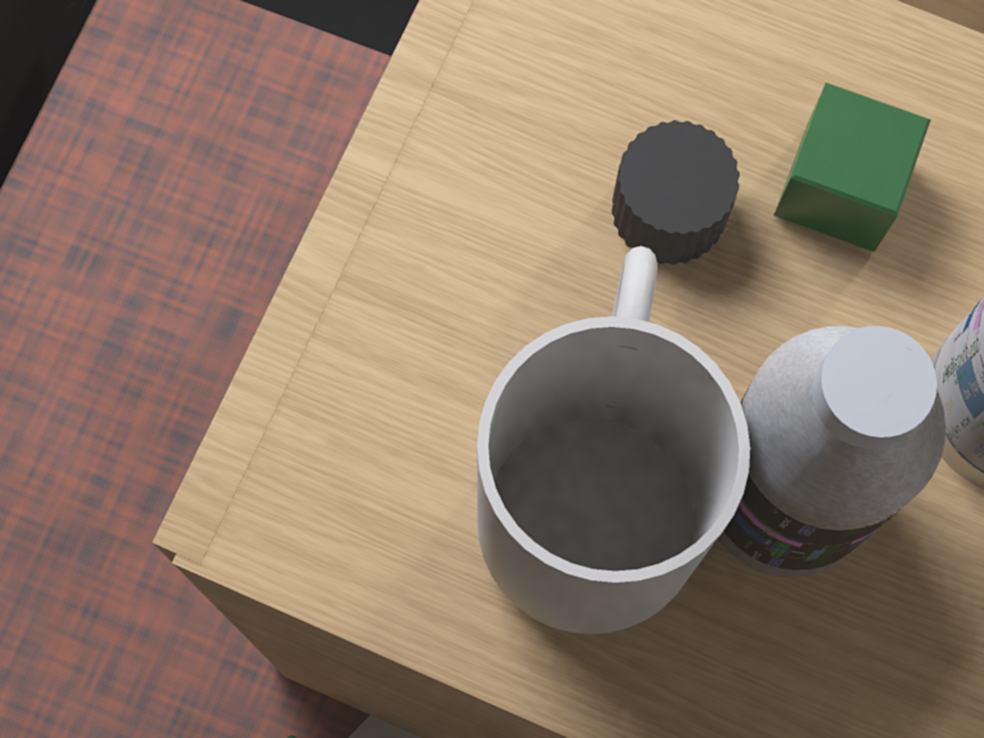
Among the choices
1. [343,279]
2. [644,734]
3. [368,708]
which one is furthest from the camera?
[368,708]

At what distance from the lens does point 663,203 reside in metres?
0.591

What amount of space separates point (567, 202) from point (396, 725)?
1.299ft

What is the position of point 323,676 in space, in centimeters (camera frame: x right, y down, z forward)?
(-7.6, 13.9, 80.0)

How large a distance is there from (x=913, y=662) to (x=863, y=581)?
0.031 metres

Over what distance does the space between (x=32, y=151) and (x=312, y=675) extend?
0.376 m

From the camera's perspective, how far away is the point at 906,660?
582 millimetres

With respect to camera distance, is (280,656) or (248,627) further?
(280,656)

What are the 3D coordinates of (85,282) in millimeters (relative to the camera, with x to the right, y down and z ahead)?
(-229, -49, 996)

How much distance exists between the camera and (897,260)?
62.0 cm

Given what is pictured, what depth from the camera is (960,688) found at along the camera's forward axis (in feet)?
1.902

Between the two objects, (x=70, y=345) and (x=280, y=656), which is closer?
(x=280, y=656)

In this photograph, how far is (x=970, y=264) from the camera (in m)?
0.620

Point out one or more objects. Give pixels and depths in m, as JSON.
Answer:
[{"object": "bottle", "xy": [833, 446], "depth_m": 0.475}, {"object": "cube", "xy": [852, 167], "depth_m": 0.589}]

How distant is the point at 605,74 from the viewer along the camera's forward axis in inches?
25.13

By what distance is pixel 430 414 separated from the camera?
603mm

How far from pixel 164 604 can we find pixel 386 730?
0.137m

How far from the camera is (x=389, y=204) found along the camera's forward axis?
624mm
